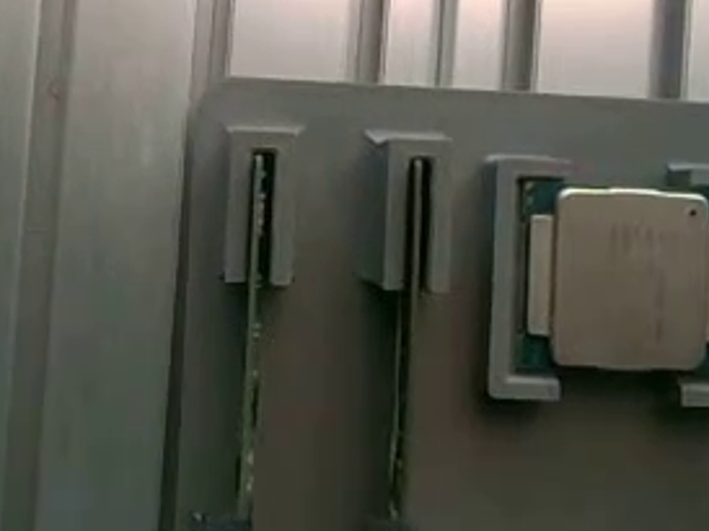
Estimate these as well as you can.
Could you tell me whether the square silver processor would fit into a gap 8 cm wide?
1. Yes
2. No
1
